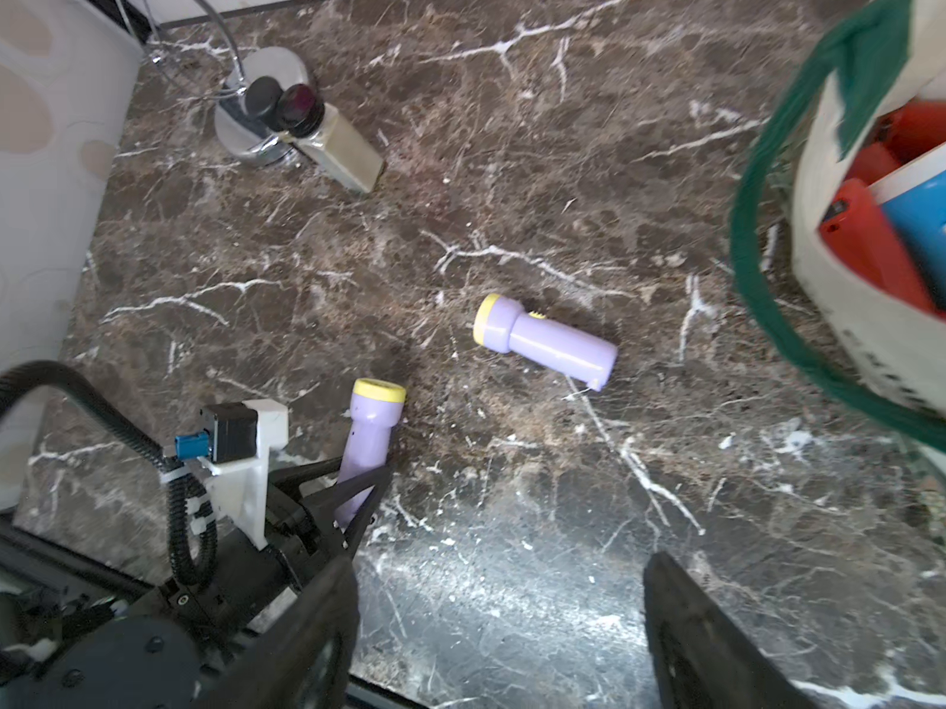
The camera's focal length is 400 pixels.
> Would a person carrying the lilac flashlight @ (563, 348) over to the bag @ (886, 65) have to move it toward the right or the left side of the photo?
Right.
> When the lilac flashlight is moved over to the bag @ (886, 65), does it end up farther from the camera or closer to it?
Closer.
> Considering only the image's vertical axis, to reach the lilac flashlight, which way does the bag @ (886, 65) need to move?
Down.
